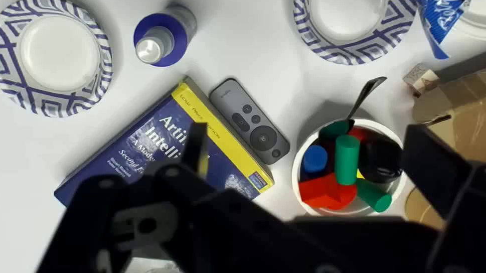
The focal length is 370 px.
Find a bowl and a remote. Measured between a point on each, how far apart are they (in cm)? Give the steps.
Bowl: pixel (360, 207), depth ~ 51.6 cm
Remote: pixel (230, 97), depth ~ 49.9 cm
Difference in the image plane ~ 24.1 cm
Depth difference = 51.6 - 49.9 = 1.7 cm
Straight-line distance = sqrt(difference in the image plane**2 + depth difference**2) = sqrt(24.1**2 + 1.7**2) = 24.2 cm
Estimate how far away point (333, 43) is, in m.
0.479
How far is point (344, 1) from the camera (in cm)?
47.3
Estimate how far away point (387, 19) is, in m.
0.473
